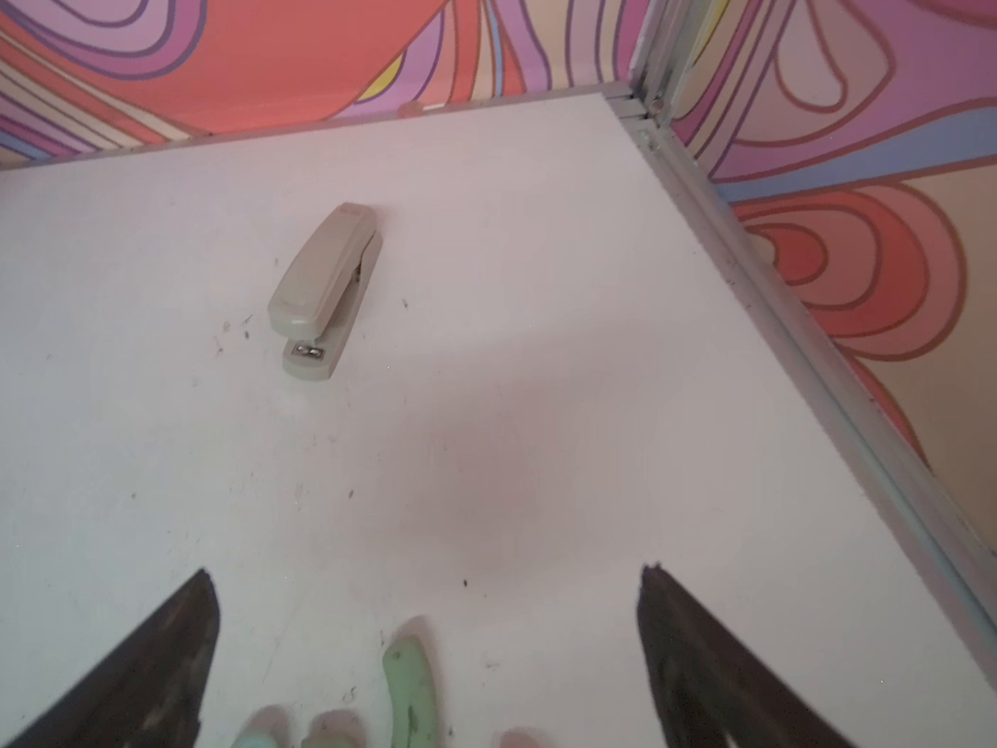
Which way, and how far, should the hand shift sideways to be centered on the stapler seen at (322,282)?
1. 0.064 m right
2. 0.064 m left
2.
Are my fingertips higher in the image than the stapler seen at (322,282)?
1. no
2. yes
1.
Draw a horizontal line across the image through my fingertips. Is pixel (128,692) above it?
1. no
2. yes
1.
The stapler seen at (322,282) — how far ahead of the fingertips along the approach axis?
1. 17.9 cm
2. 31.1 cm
1.
